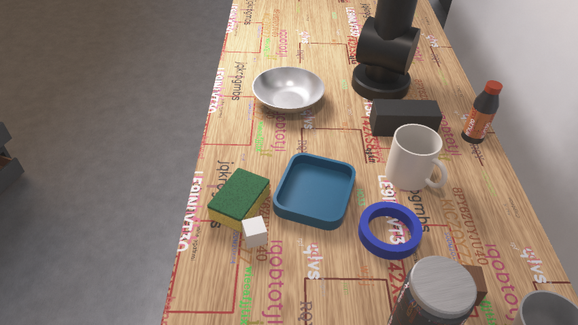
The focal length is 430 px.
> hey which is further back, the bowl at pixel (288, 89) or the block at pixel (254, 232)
The bowl.
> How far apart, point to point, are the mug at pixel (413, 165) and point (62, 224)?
1583 millimeters.
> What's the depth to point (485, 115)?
849 millimeters.
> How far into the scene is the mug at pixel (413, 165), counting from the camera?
759 millimeters.
